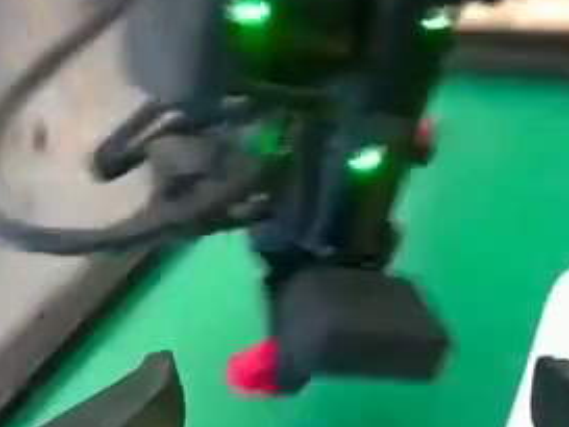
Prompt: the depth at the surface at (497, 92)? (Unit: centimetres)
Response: 59.3 centimetres.

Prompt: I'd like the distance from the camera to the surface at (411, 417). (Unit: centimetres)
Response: 35.9 centimetres.

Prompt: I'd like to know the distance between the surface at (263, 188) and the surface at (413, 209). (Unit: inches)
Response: 9.7 inches.

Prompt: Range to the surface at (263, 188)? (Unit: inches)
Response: 10.7 inches.

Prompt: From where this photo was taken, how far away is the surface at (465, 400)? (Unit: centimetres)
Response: 35.9 centimetres.

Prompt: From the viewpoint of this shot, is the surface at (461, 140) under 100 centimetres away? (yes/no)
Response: Yes.

